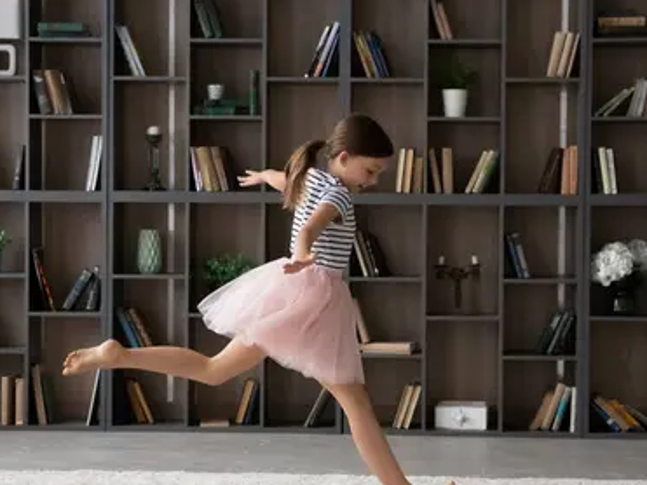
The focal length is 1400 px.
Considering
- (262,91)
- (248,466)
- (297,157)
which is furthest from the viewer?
(262,91)

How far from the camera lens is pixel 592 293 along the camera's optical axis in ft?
23.5

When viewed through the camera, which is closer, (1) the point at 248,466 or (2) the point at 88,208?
(1) the point at 248,466

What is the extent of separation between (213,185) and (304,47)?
0.89 meters

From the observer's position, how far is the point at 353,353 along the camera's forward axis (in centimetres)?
450

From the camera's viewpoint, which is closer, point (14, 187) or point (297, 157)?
point (297, 157)

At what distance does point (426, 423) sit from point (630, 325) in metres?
1.19

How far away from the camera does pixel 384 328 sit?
24.1 ft

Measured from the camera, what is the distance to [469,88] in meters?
7.32

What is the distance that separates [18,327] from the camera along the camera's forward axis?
24.2 ft

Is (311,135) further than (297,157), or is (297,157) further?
(311,135)

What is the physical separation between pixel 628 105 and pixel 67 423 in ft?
10.8

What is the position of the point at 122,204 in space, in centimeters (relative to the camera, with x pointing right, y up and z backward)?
(-105, 20, -735)

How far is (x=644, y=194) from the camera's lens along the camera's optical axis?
697 centimetres

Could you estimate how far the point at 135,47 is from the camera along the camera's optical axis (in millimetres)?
7249

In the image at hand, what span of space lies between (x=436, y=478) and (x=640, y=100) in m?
2.47

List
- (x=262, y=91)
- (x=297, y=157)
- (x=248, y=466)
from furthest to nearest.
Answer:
(x=262, y=91), (x=248, y=466), (x=297, y=157)

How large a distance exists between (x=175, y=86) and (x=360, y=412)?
133 inches

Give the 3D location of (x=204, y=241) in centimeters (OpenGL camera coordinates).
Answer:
(-63, 0, -740)

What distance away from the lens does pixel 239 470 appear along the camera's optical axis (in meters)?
5.89

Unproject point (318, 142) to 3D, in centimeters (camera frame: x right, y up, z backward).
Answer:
(-2, 34, -475)

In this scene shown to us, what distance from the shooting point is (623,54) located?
7289 mm

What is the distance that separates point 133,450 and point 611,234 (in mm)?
2718
